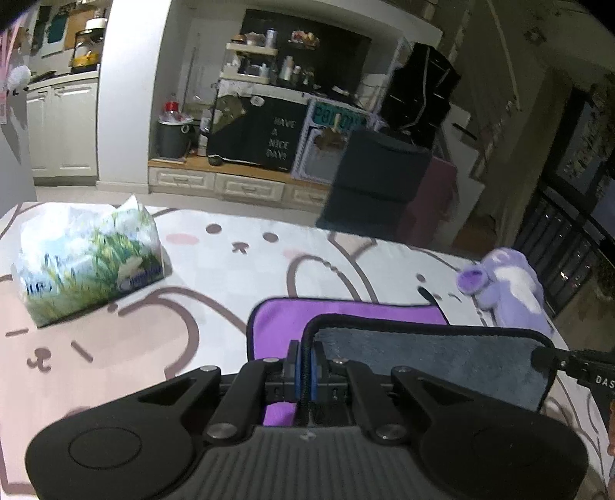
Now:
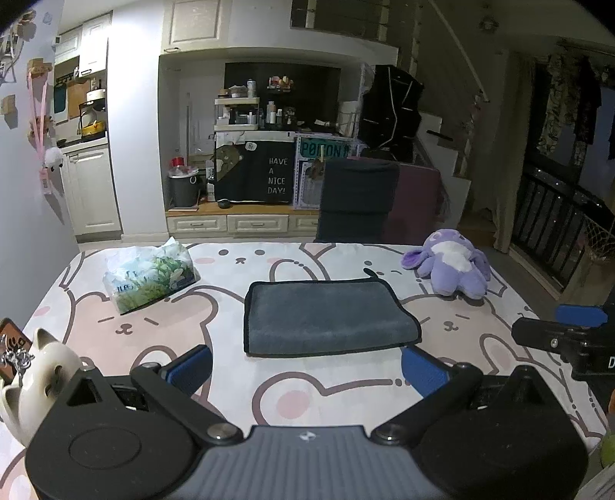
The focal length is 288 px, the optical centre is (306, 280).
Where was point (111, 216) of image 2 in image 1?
[88, 159]
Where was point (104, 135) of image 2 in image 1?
[95, 68]
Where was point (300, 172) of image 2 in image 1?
[307, 139]
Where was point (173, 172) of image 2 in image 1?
[164, 117]
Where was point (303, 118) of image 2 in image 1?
[320, 82]
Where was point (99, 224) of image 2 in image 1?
[74, 167]
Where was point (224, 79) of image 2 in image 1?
[242, 25]
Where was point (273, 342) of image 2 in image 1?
hidden
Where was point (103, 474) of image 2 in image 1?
on the gripper
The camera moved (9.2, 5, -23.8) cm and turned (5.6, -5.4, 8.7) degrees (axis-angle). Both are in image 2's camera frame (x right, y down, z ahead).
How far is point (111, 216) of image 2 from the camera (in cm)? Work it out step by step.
Same point in image 1: (88, 159)
Lens distortion: too large to triangulate
Depth ≈ 200.0 cm
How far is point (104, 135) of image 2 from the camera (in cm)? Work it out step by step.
Same point in image 1: (95, 68)
Lens distortion: too large to triangulate
Depth ≈ 161.3 cm
